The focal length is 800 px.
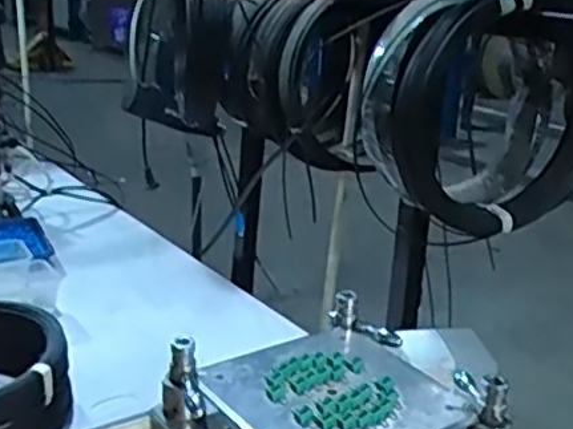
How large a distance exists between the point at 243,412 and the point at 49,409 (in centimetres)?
48.3

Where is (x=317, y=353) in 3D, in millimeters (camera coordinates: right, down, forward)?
(26, 119, 684)

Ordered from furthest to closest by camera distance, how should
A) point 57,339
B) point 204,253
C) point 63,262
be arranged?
1. point 204,253
2. point 63,262
3. point 57,339

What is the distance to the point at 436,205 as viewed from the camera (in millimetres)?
1069

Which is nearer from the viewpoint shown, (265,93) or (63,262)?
(265,93)

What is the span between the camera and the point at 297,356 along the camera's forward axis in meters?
0.68

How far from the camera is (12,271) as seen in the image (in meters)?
1.53

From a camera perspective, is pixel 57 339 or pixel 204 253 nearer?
pixel 57 339

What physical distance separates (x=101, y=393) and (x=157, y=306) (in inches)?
9.53

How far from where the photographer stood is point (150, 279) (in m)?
1.48

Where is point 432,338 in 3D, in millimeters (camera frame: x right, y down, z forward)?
(196, 166, 1085)

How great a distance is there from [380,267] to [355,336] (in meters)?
0.71

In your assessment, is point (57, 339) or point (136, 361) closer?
point (57, 339)

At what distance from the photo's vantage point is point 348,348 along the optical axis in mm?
711

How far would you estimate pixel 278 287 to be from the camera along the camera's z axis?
2687 mm

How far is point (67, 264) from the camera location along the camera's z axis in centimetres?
164.1

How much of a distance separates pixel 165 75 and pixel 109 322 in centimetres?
62.8

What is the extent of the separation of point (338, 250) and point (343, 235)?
0.123 feet

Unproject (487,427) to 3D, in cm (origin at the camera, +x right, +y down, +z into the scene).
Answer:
(15.5, 16.5, 62.8)

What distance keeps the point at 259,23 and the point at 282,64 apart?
4.03 inches

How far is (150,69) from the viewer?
1.84 meters

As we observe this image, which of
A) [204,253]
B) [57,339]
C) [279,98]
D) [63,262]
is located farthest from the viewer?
[204,253]

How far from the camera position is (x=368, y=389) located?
637mm
